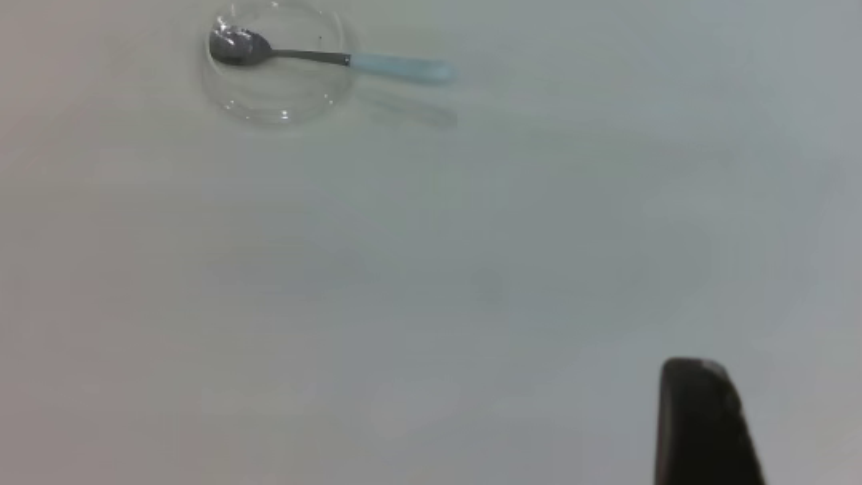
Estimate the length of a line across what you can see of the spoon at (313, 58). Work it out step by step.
Real size: about 13.8 cm
Edges: (210, 43), (452, 78)
Apparent size = sqrt((452 - 210)^2 + (78 - 43)^2) = 245 px
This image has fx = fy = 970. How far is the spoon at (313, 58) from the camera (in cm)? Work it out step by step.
Distance = focal length * real size / apparent size = 970 * 13.8 / 245 = 54.6 cm
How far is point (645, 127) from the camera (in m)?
0.554
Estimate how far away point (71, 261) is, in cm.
48.5
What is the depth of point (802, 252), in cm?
52.1
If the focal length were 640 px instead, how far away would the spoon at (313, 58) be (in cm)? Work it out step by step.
Distance = focal length * real size / apparent size = 640 * 13.8 / 245 = 36.0 cm
